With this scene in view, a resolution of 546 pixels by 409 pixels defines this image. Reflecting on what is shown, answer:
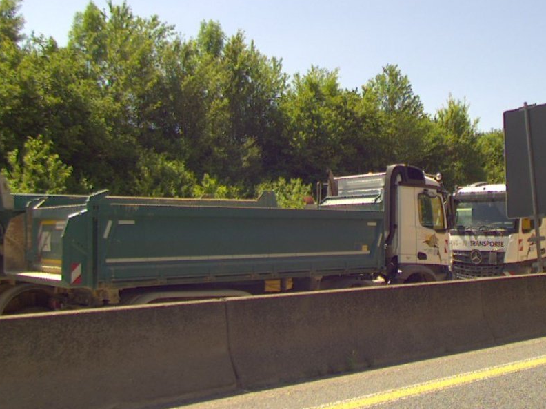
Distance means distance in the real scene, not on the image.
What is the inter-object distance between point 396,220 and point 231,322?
763 cm

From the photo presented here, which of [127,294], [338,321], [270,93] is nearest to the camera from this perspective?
[338,321]

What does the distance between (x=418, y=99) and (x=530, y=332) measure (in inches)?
1502

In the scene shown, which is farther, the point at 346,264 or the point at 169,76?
the point at 169,76

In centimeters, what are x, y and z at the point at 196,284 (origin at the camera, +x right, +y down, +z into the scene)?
(-126, 127, 1142)

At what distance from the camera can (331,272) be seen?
1237 centimetres

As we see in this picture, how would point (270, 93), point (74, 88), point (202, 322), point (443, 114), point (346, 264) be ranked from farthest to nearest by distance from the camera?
1. point (443, 114)
2. point (270, 93)
3. point (74, 88)
4. point (346, 264)
5. point (202, 322)

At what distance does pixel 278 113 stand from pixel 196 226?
34820 millimetres

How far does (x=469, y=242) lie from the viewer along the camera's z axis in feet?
57.1

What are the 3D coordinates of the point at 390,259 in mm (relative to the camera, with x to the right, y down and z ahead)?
(2382, 1080, 13639)

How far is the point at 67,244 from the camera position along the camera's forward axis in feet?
30.7

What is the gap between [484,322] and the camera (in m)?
8.71

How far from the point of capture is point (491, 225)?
1702 cm

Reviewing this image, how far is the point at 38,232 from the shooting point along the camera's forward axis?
1122 cm

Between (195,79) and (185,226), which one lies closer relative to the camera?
(185,226)

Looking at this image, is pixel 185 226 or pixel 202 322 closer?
pixel 202 322

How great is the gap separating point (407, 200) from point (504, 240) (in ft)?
13.9

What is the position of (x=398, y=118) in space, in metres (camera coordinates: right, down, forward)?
(8.35, -5.47, 45.14)

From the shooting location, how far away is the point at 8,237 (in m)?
11.3

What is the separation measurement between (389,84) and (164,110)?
52.9ft

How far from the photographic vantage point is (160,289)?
1075 centimetres

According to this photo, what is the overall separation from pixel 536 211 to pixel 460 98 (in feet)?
135

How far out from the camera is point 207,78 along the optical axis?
133 ft
